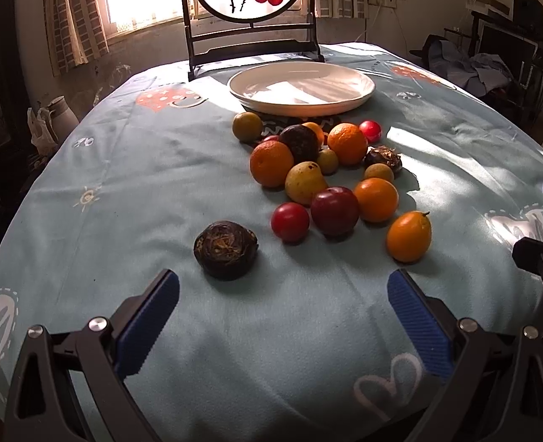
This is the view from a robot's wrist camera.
Q: Which is nearest the camera out of point (471,310) and point (409,301)? Tell me briefly.
A: point (409,301)
Q: Estimate the true distance between point (270,364) and point (454,173). Answer in a sentence.
A: It comes to 27 centimetres.
Q: Depth of point (363,1) minus depth of point (449,298)? Tell me briefly.
A: 68 centimetres.
Q: Can you measure point (259,220) to point (363,1)? Tell me briefly.
A: Estimated: 127 centimetres.
Q: Point (454,173) — depth? Answer in a sentence.
A: Point (454,173) sits about 24 centimetres away.
